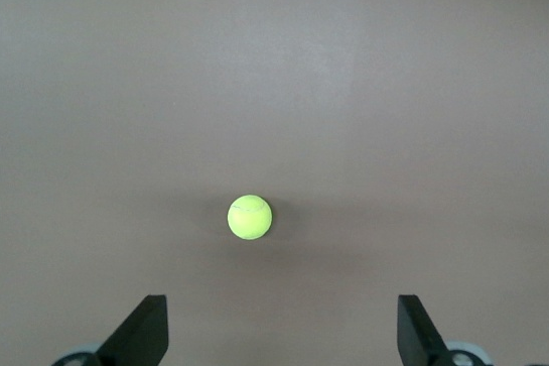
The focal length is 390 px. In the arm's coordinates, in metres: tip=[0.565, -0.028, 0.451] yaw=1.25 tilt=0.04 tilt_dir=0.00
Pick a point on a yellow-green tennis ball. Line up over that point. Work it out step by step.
Yellow-green tennis ball: pixel (250, 212)
Spot straight below the gripper: (298, 158)
Offset right in the picture: about -0.069 m
Offset up in the picture: about -0.068 m
Picture right, in the arm's axes = (cos(yaw), sin(yaw)) = (cos(1.25), sin(1.25)) = (0.315, 0.949)
Picture up, in the arm's axes = (-sin(yaw), cos(yaw)) = (-0.949, 0.315)
Move = offset right * picture right + offset up * picture up = -0.069 * (0.315, 0.949) + (-0.068) * (-0.949, 0.315) = (0.043, -0.087) m
New position = tip + move = (0.565, -0.028) + (0.043, -0.087) = (0.608, -0.115) m
Distance to move = sqrt(0.043^2 + (-0.087)^2) = 0.097 m
Lined up to begin with (within 0.02 m)? 0.097 >= 0.02, so no
